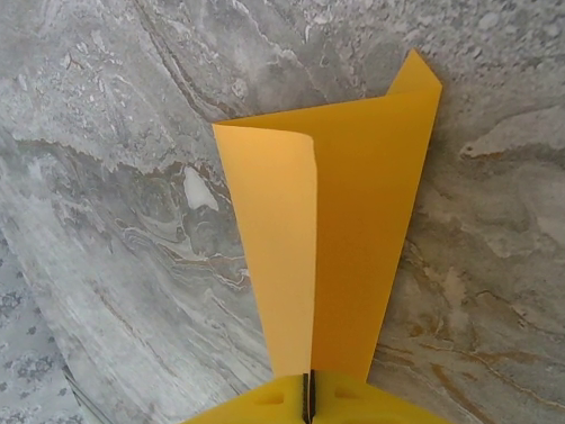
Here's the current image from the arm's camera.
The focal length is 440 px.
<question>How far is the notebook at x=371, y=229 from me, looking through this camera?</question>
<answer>There isn't a notebook in this view.</answer>
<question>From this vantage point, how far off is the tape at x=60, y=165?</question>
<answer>I can't tell, because I don't see any tape.</answer>
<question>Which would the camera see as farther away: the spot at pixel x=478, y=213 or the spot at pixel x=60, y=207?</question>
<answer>Looks like the spot at pixel x=60, y=207.</answer>
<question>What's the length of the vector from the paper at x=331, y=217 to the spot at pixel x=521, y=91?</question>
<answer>~4.5 cm</answer>
